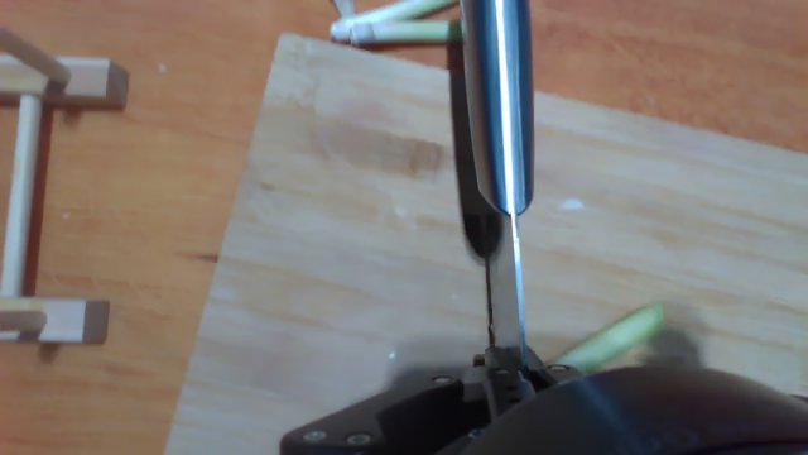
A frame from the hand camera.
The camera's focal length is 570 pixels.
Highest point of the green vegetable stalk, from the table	25 mm
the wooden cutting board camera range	265 mm
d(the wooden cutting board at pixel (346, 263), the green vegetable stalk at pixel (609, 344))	123 mm
